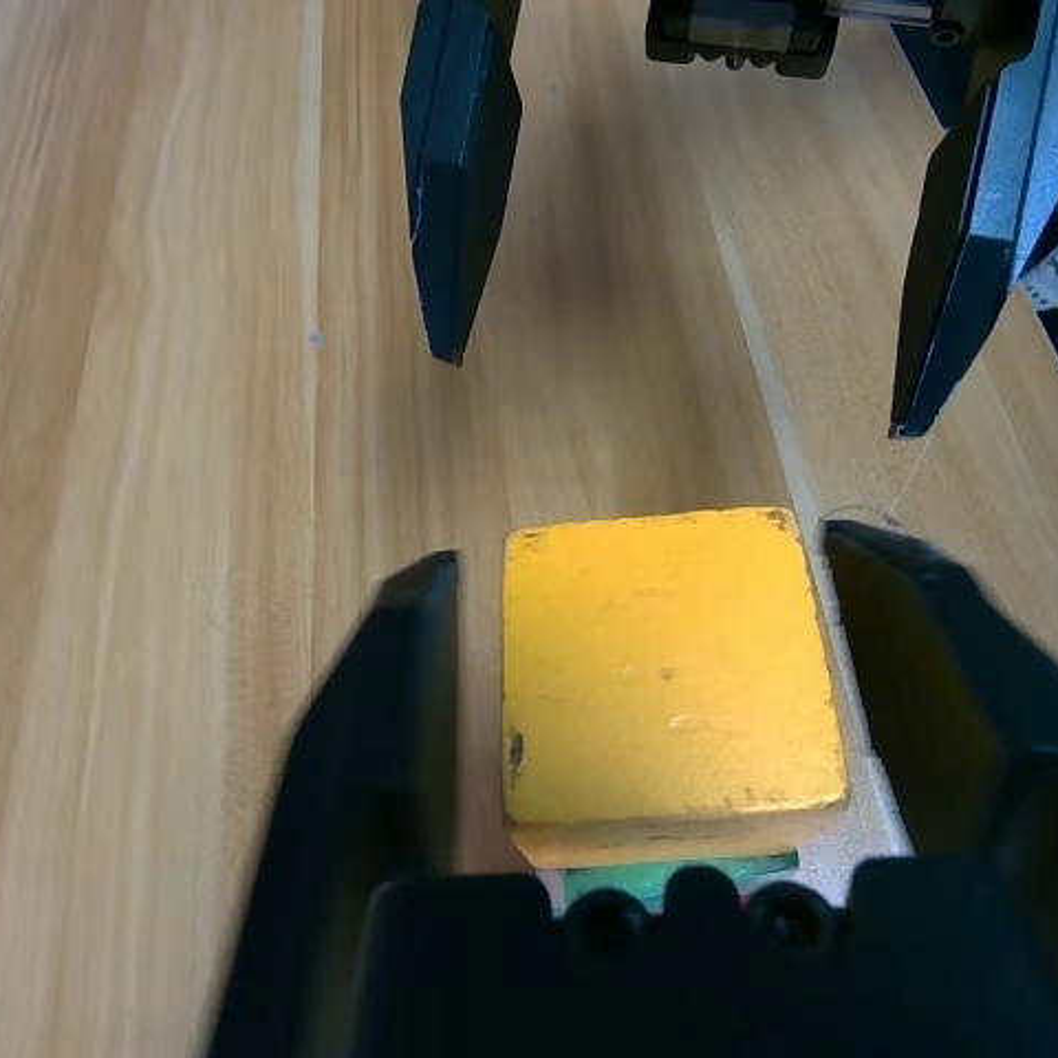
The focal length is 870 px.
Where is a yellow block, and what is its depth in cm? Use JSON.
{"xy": [673, 732], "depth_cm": 10.5}
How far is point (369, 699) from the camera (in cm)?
9.2
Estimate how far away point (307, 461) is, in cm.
26.5
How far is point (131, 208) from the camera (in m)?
0.323
